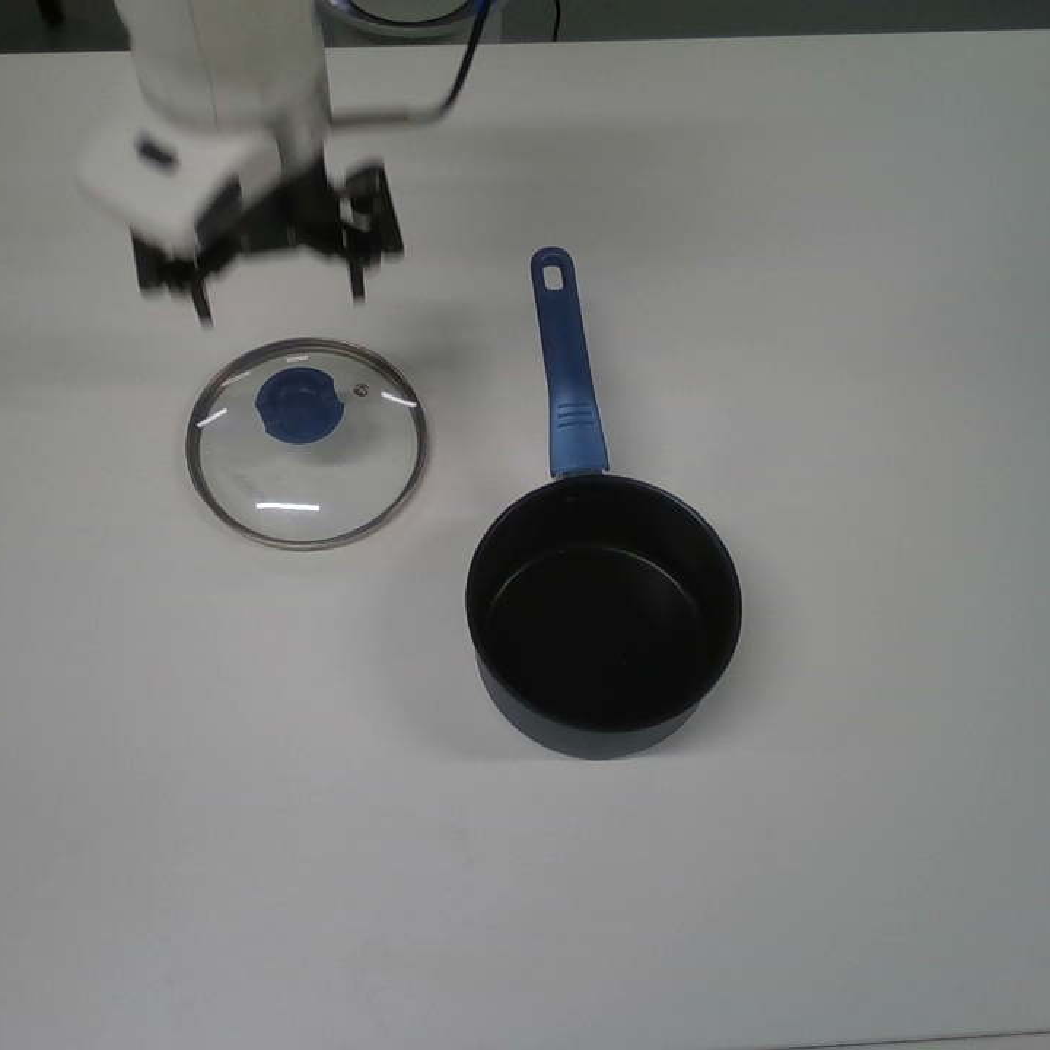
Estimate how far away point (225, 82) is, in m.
0.567
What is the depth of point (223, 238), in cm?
71.4
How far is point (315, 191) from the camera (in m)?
0.678
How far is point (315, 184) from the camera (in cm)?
67.4
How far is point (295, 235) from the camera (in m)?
0.714
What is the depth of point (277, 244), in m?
0.732
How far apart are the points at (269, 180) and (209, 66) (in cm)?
8.9
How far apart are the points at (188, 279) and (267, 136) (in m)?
0.167
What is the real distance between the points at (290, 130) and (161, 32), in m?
0.083
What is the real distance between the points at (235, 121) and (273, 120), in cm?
1.8
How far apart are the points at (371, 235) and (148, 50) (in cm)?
21.1
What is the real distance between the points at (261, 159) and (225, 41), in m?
0.073
